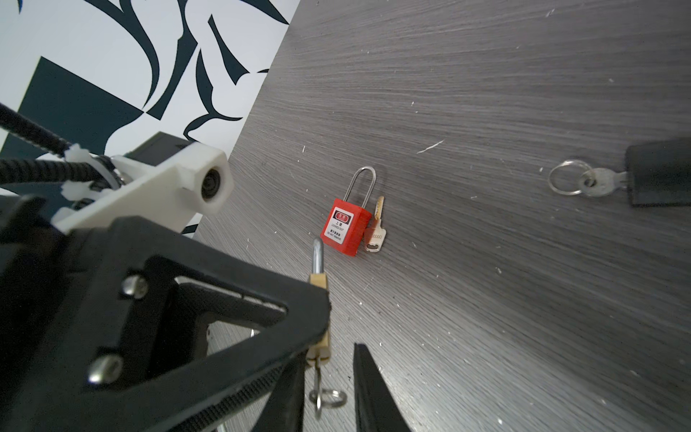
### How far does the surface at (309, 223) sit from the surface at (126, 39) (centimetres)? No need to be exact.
About 47 cm apart.

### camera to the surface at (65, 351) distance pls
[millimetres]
Close to 61 mm.

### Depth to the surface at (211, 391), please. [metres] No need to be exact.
It's roughly 0.07 m from the lens.

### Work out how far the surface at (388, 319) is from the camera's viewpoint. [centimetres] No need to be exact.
Around 21 cm.

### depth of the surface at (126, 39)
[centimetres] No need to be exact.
Estimated at 43 cm.

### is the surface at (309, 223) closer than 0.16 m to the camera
No.

